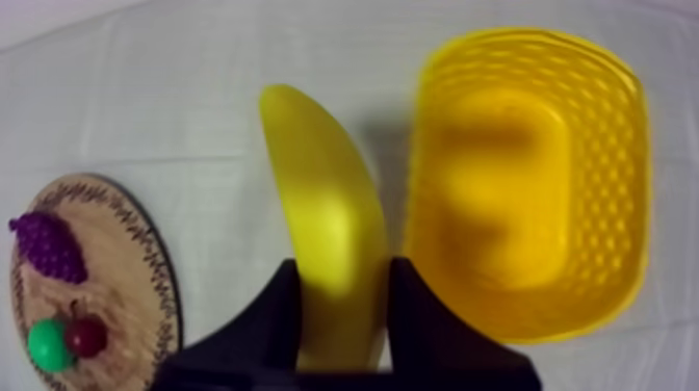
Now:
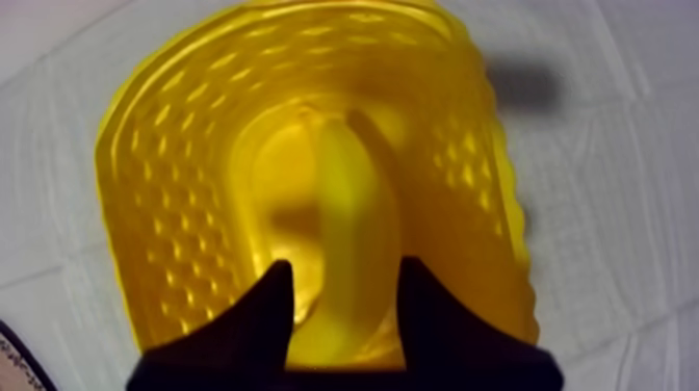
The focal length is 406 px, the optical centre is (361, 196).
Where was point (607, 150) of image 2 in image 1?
[674, 193]
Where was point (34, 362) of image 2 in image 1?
[159, 237]
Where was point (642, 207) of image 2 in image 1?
[687, 238]
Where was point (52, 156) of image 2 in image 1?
[265, 63]
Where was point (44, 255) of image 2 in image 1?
[222, 141]
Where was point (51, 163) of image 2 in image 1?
[262, 68]
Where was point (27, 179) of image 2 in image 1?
[226, 73]
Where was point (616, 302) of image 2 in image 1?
[659, 298]
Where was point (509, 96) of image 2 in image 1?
hidden
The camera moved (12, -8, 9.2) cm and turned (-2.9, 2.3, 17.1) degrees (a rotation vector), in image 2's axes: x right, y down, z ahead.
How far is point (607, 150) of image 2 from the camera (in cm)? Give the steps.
Same point in image 1: (674, 193)
Lens distortion: too large to triangulate
Depth ≈ 24.1 cm
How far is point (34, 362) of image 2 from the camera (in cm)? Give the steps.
Same point in image 1: (159, 237)
Lens distortion: too large to triangulate
Depth ≈ 27.7 cm
